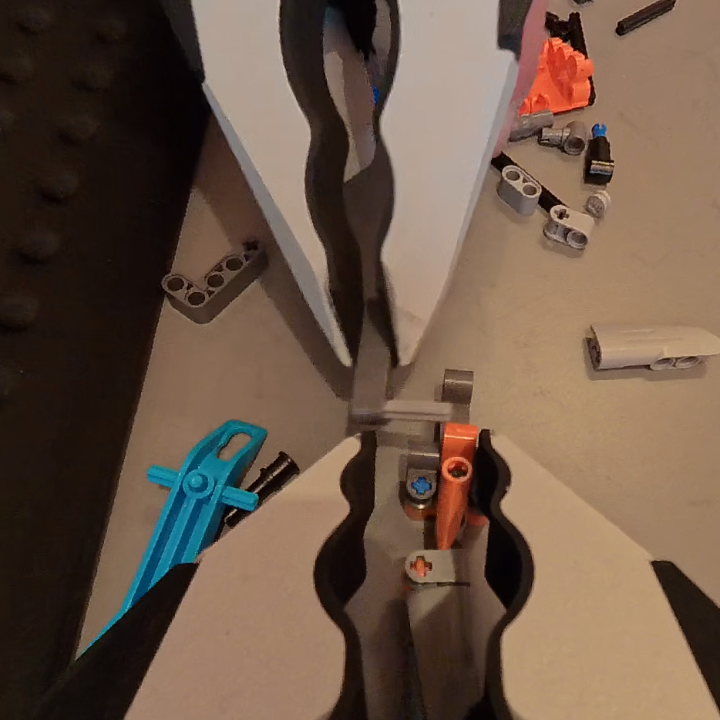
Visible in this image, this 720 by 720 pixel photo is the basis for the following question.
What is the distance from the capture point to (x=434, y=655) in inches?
4.82

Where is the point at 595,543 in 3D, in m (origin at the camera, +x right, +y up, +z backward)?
(0.037, -0.029, -0.090)

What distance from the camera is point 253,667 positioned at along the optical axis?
7.1 cm

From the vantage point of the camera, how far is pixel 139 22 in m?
0.24

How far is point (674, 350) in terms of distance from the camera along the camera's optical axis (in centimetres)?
18.2

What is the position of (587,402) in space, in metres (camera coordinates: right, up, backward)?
(0.069, -0.013, -0.182)

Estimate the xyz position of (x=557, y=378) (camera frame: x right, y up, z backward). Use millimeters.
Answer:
(61, -7, -186)

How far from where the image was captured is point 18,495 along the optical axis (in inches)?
5.90

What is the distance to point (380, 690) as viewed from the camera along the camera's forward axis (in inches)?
5.46

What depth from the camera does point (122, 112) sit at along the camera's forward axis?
216 millimetres

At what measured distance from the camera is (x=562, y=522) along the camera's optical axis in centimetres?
9.6

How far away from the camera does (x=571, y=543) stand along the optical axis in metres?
0.09
